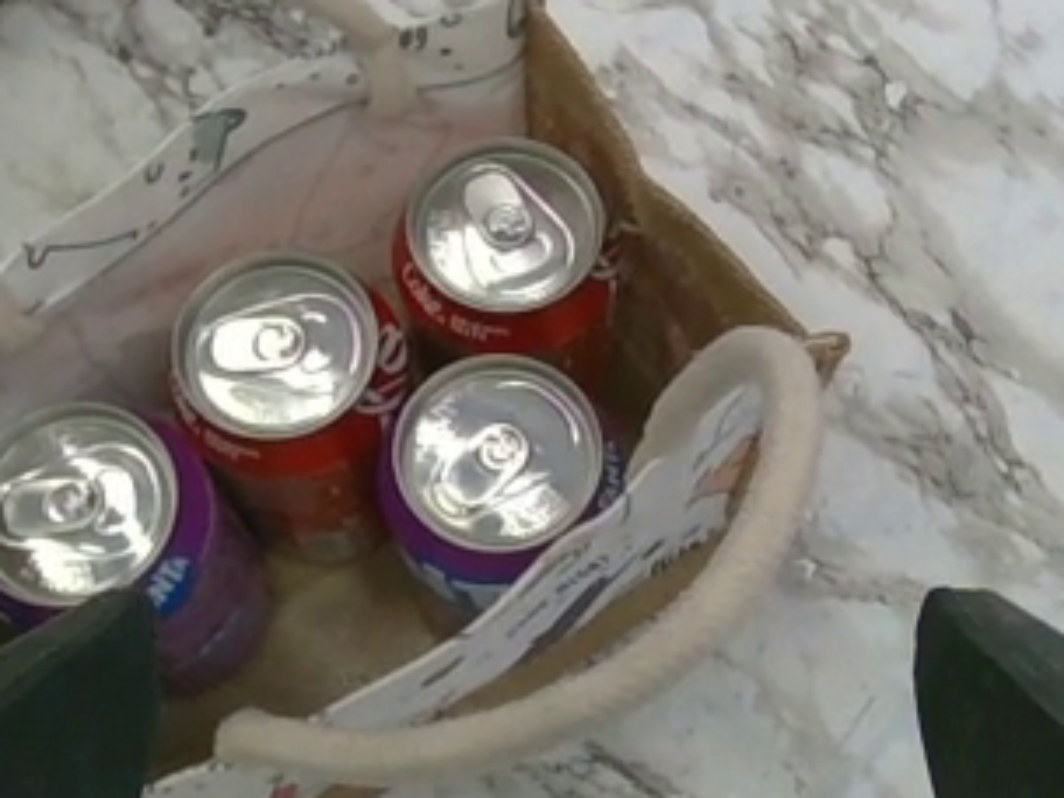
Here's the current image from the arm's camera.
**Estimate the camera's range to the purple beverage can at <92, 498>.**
about 35.0 centimetres

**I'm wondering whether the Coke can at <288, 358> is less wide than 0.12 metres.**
yes

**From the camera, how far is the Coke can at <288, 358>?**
about 36.2 centimetres

